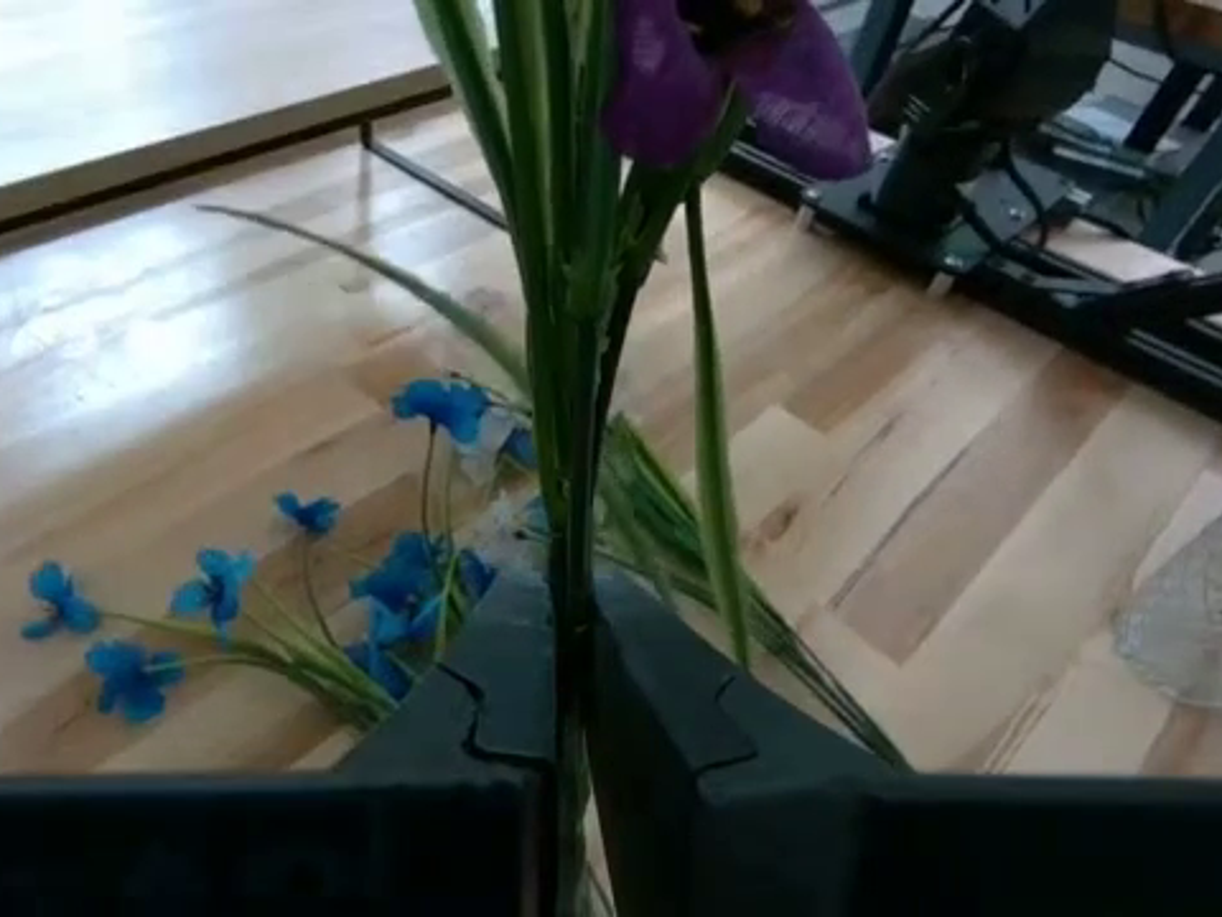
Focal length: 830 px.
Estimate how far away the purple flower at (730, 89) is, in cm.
8.9
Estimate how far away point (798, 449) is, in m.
0.438
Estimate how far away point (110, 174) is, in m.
0.304
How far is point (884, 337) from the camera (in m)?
0.516
